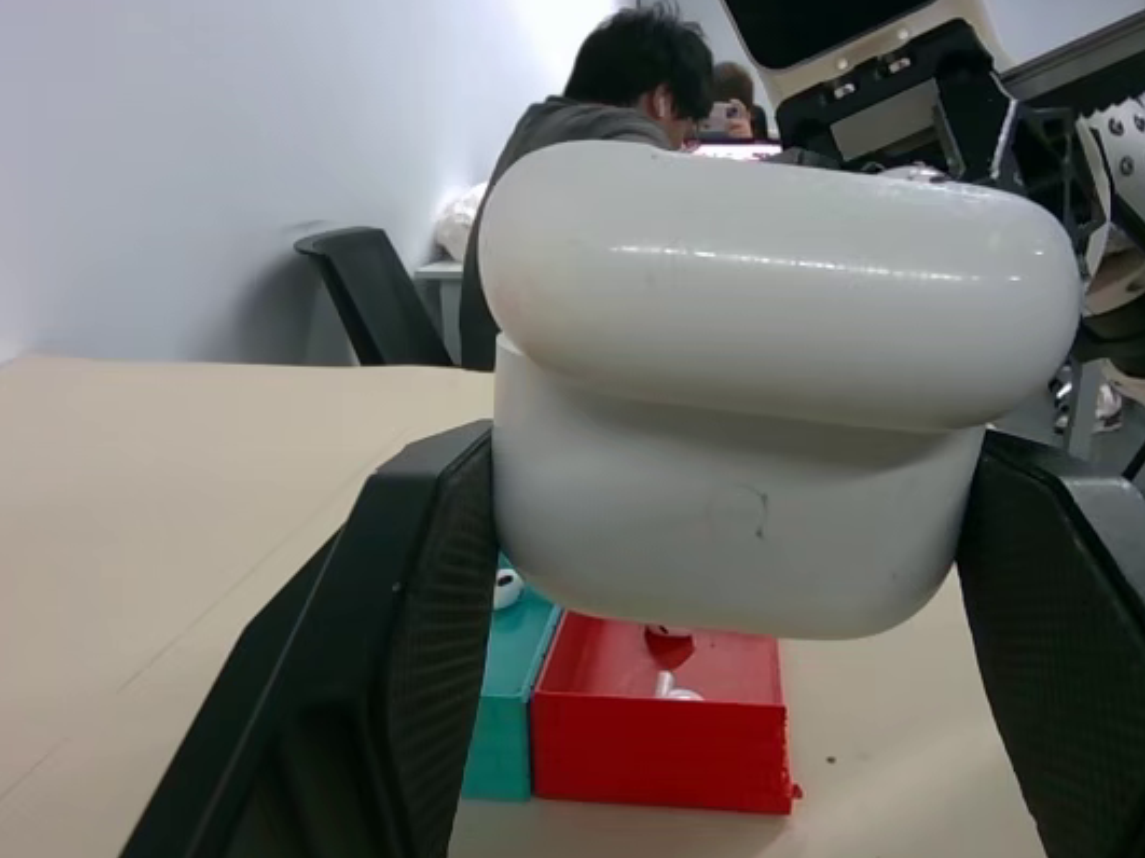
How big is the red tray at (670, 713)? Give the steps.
Actual size ≈ 7.1 cm
Endpoints: (533, 704), (785, 721)
Apparent size = sqrt((785 - 533)^2 + (721 - 704)^2) = 253 px
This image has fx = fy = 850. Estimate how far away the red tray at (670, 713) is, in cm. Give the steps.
Depth = focal length * actual size / apparent size = 850 * 7.1 / 253 = 23.9 cm
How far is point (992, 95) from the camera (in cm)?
14.3
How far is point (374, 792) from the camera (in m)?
0.062
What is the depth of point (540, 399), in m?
0.085
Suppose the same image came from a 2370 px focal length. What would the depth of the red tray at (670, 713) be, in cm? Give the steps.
Depth = focal length * actual size / apparent size = 2370 * 7.1 / 253 = 66.5 cm
